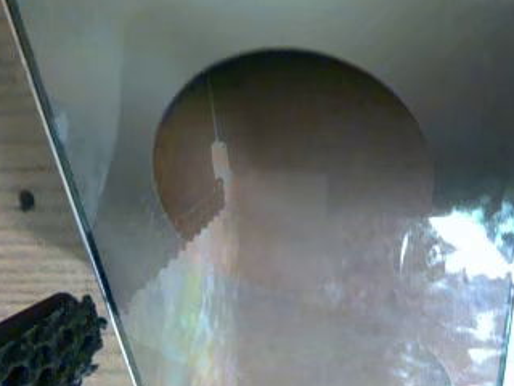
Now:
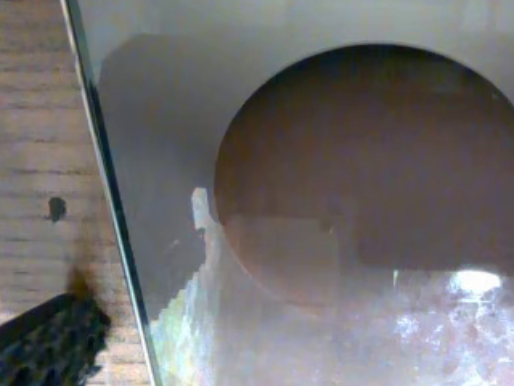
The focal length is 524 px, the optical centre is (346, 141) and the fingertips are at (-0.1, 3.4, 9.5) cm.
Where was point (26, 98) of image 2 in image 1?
out of view
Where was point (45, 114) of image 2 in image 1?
[9, 120]
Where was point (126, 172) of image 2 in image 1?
[83, 170]
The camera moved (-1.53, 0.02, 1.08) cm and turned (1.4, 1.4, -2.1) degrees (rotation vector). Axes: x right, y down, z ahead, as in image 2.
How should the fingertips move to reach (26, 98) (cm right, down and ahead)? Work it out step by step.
In image 1: out of view, so can't triangulate
Depth by eye ≈ 7.6 cm
Right of the camera = (x - centre x) · depth / focal length = (26 - 346) · 7.6 / 524 = -4.6 cm
Down from the camera = (y - centre y) · depth / focal length = (98 - 141) · 7.6 / 524 = -0.6 cm
From the fingertips = (right, down, depth) - fingertips = (-4.6, -0.6, 7.6) - (-0.1, 3.4, 9.5) = (-4.5, -4.0, -1.9) cm
If I closed now, would that point be between the fingertips? no
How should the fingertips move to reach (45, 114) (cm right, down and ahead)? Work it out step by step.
In image 1: (9, 120)
Lens distortion: small
Without the rotation = (9, 120) rotated by (-1.4, -1.4, 2.1) degrees = (-8, 120)
Parallax in x = -8 - 45 = -53 px
Pixels from centre = -8 - 346 = -354 px
Depth = (focal length · move right - pixels from centre · move ahead) / parallax = (524 · (-1.53) - (-354) · 1.08) / (-53) = (-801.72 - (-382.32)) / (-53) = -419.4 / (-53) = 7.9 cm
Right of the camera = (x - centre x) · depth / focal length = (45 - 346) · 7.9 / 524 = -4.5 cm
Down from the camera = (y - centre y) · depth / focal length = (114 - 141) · 7.9 / 524 = -0.4 cm
From the fingertips = (right, down, depth) - fingertips = (-4.5, -0.4, 7.9) - (-0.1, 3.4, 9.5) = (-4.4, -3.8, -1.6) cm
If I closed now, would that point be between the fingertips? no
